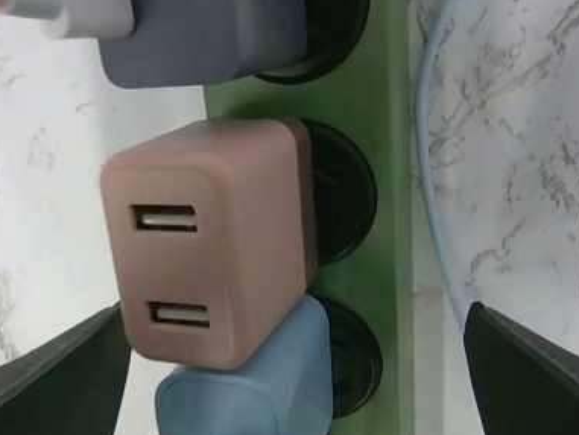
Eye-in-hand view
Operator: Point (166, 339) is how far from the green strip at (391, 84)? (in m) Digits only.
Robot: 0.073
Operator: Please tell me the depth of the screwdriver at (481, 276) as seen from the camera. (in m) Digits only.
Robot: screwdriver not found
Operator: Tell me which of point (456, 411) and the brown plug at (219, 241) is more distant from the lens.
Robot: point (456, 411)
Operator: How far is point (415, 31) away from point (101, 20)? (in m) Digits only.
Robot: 0.087
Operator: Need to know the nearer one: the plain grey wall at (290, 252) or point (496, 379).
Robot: not visible
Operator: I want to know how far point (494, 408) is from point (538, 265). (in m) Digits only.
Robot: 0.051
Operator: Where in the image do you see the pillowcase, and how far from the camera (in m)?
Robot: no pillowcase in view
